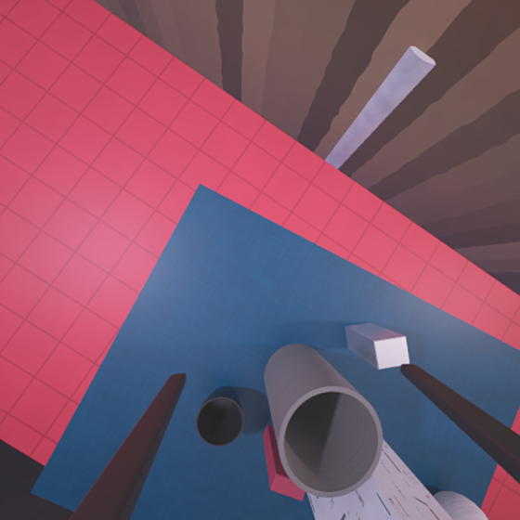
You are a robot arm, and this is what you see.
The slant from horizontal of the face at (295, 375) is 89 deg.
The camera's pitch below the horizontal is 84 deg.
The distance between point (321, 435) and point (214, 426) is 123 millimetres.
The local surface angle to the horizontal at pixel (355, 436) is 90 deg.
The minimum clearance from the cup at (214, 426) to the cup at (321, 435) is 30 millimetres.
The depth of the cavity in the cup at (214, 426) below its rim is 41 millimetres.
